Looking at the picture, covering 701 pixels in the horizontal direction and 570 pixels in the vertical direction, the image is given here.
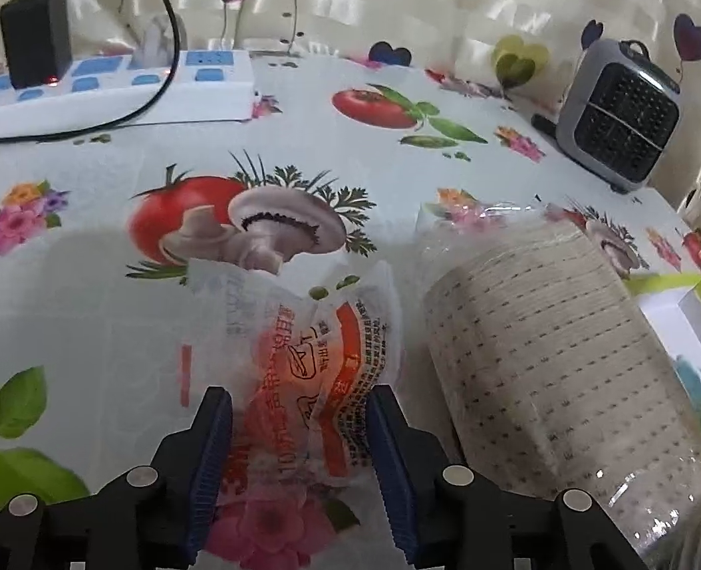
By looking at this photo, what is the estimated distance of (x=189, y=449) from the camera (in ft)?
0.271

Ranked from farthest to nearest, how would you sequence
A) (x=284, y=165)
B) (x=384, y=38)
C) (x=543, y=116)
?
(x=543, y=116) > (x=384, y=38) > (x=284, y=165)

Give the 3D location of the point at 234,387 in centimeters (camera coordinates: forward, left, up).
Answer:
(12.5, 3.7, -3.3)

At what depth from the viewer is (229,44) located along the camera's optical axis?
325 millimetres

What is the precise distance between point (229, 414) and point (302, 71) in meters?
0.310

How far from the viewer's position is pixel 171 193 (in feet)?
0.614

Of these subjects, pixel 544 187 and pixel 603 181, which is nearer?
pixel 544 187

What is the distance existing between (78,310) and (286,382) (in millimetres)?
90

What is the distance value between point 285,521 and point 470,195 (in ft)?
0.704

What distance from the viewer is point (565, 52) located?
38.3cm

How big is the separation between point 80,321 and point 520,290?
6.07 inches

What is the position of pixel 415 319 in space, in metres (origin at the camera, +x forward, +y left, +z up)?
(0.173, -0.028, -0.015)

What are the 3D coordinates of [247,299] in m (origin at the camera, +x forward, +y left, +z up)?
(0.149, 0.038, -0.005)

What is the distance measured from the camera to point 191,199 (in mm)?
188

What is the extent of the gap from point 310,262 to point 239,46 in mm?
276

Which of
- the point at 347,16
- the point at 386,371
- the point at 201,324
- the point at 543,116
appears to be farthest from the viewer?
the point at 543,116

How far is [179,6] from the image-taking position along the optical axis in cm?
27.8

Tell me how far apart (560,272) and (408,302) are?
0.248 ft

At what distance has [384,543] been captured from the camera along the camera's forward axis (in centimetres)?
11.2

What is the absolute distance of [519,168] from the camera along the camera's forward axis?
1.001 ft

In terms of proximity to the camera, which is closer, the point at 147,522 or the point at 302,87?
the point at 147,522

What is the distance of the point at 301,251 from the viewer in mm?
182
